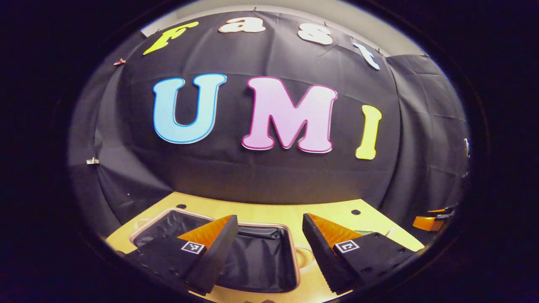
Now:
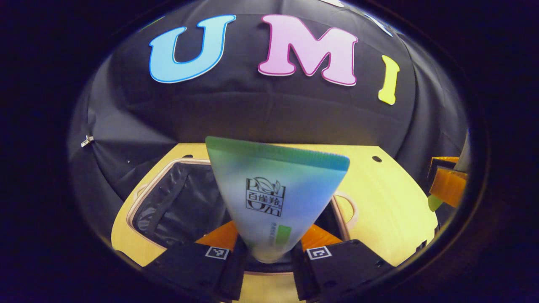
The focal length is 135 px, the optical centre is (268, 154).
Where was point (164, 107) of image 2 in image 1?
[164, 160]
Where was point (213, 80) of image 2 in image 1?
[205, 148]
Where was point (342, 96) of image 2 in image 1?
[318, 162]
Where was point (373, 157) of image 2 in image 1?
[352, 211]
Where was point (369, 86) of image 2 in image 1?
[345, 149]
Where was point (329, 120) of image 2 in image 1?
[307, 185]
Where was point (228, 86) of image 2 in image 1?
[218, 155]
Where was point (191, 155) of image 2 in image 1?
[185, 206]
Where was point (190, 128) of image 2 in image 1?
[185, 183]
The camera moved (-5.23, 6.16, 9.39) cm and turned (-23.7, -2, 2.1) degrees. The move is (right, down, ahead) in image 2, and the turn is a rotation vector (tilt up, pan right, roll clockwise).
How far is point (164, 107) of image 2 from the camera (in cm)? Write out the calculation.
Match in image 1: (164, 160)
Lens distortion: too large to triangulate
Estimated depth ≈ 39.6 cm
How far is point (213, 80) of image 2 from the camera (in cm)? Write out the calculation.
Match in image 1: (205, 148)
Lens distortion: too large to triangulate
Estimated depth ≈ 36.0 cm
